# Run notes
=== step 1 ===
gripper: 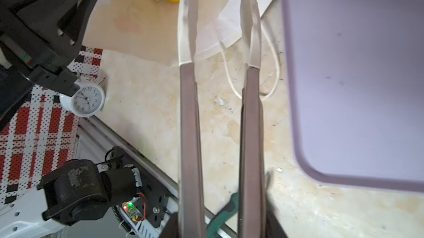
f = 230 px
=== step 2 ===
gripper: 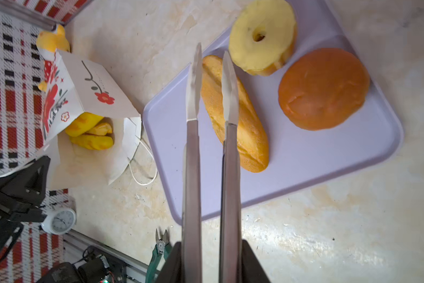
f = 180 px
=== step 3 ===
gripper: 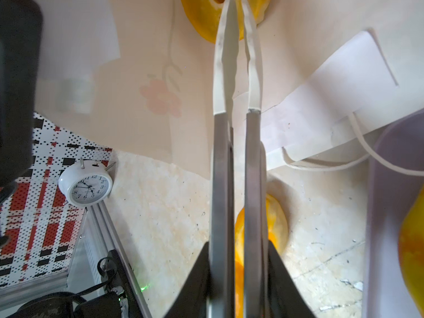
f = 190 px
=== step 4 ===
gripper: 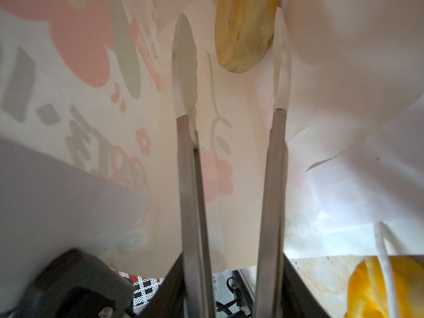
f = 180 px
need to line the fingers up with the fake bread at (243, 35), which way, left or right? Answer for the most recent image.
That's right.
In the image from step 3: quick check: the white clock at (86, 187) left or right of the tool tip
left
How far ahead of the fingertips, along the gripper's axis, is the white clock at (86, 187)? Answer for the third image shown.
That'd be 253 millimetres.
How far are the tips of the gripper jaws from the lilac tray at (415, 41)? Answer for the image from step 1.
239 millimetres.
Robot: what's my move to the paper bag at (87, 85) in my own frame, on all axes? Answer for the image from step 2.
257 millimetres left, 31 millimetres up and 347 millimetres forward.
